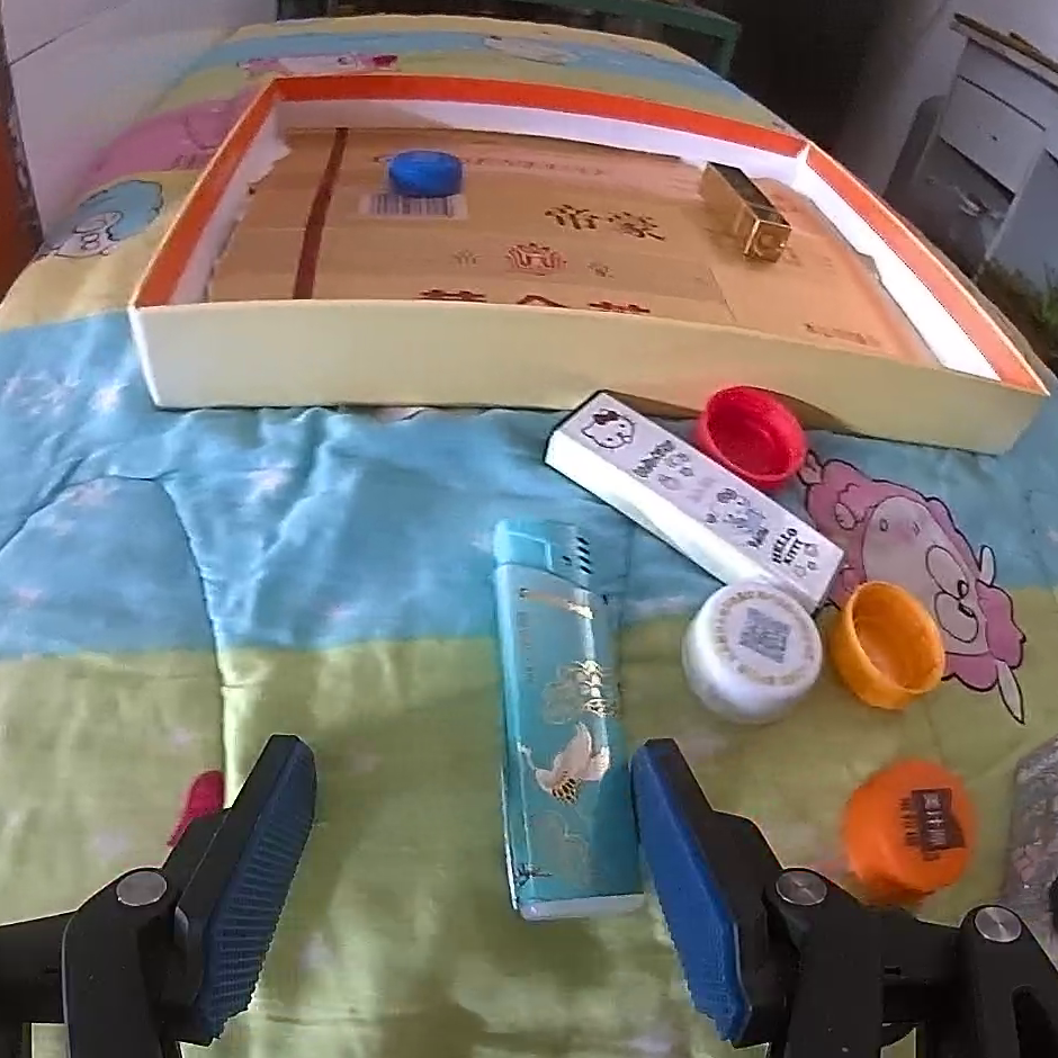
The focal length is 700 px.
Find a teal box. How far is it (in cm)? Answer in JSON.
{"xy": [568, 808], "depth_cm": 11.5}
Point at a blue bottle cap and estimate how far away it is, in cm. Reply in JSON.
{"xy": [419, 172], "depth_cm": 24.1}
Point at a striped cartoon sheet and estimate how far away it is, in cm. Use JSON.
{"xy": [106, 589], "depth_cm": 13.9}
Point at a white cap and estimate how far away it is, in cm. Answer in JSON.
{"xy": [750, 640], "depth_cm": 13.7}
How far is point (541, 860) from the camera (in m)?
0.11
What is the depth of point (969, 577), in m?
0.17
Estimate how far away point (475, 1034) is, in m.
0.10
